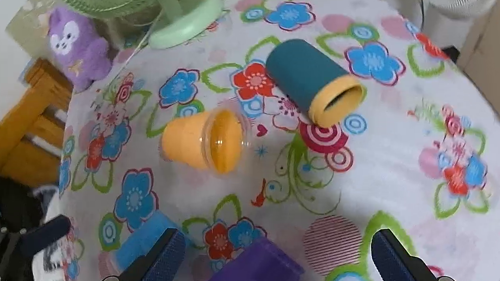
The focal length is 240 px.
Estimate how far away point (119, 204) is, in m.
0.289
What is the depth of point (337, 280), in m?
0.210
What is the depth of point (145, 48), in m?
0.420
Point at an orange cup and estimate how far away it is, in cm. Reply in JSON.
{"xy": [184, 137], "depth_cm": 22.9}
